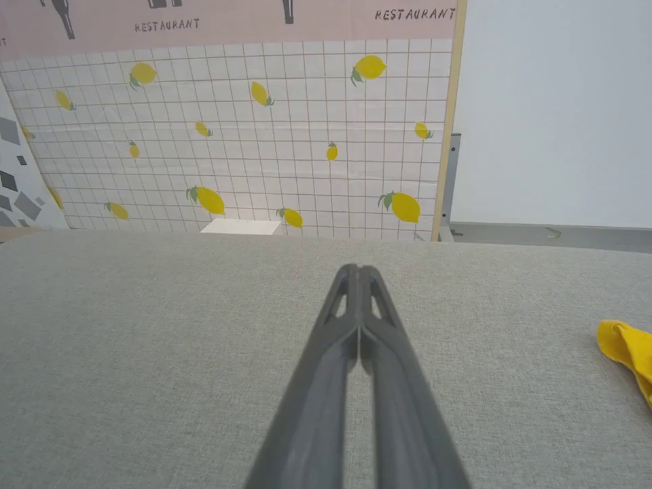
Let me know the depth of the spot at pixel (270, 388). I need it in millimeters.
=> 256 millimeters
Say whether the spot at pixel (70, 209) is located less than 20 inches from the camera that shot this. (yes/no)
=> No
